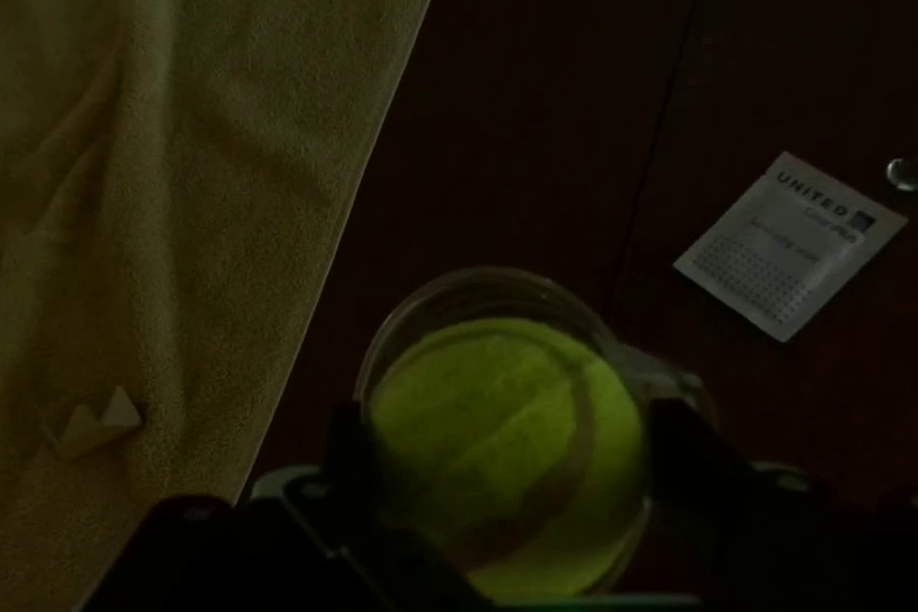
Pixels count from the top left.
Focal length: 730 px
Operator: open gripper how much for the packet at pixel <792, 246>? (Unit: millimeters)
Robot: around 80 mm
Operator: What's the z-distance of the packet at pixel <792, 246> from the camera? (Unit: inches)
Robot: around 13.6 in
